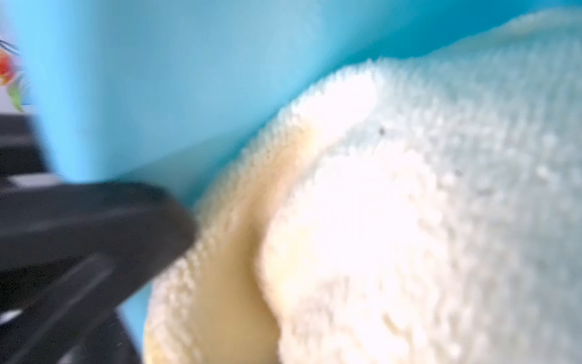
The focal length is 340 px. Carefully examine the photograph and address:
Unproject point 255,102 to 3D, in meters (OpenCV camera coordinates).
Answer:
(-0.007, -0.016, 0.072)

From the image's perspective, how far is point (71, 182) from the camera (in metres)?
0.07

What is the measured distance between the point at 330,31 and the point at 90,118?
4.7 cm

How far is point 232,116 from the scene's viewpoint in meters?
0.07

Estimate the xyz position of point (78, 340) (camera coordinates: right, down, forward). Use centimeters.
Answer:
(-4.5, 3.1, 8.2)

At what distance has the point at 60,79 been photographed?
5.8cm

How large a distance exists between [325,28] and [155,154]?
0.04 meters

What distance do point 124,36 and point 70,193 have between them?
29mm

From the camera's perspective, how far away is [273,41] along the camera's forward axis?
0.06m

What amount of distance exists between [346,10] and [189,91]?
0.03 m

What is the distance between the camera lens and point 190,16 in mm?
55

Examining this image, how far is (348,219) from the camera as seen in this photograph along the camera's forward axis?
0.199ft

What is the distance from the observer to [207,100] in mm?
68

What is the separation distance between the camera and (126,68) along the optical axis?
0.06m
